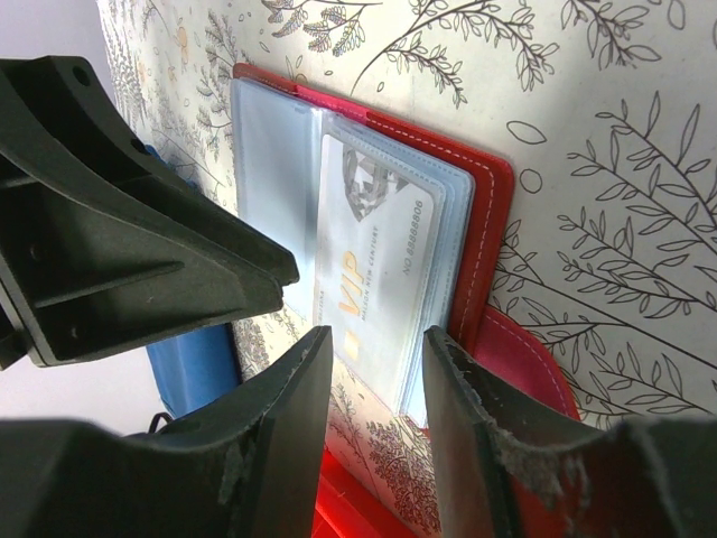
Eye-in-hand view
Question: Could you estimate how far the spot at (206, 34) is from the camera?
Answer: Around 254 millimetres

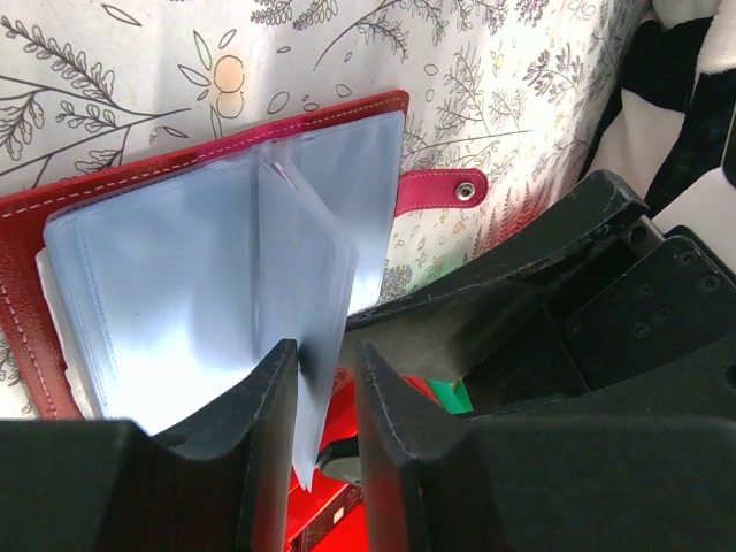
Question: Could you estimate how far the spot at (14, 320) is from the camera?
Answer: Around 115 millimetres

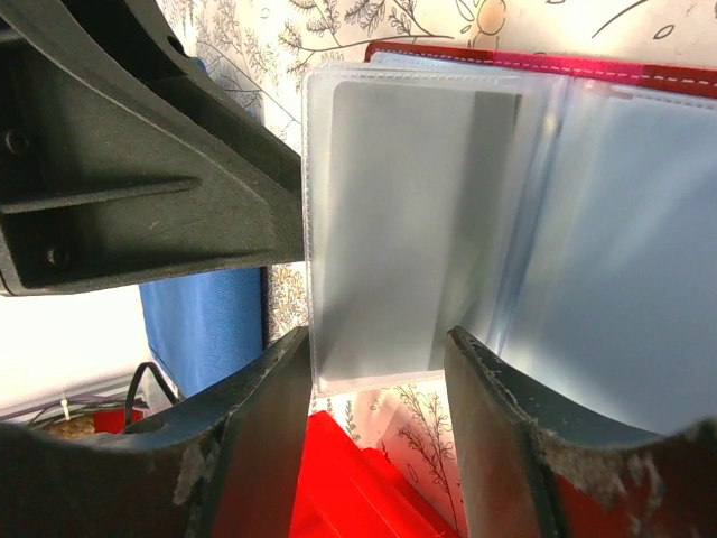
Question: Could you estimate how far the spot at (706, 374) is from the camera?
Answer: Around 106 millimetres

